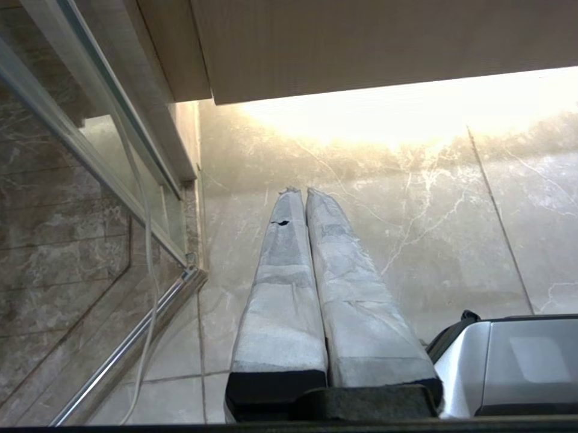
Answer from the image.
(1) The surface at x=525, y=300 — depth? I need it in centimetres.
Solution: 70.6 cm
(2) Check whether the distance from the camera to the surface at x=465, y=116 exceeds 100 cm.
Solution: no
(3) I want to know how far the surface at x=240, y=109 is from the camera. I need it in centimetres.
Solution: 83.8 cm
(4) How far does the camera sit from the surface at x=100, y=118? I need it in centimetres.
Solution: 35.7 cm
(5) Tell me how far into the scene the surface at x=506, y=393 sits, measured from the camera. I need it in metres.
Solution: 0.423 m
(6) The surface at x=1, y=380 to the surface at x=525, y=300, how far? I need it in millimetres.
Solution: 884 mm
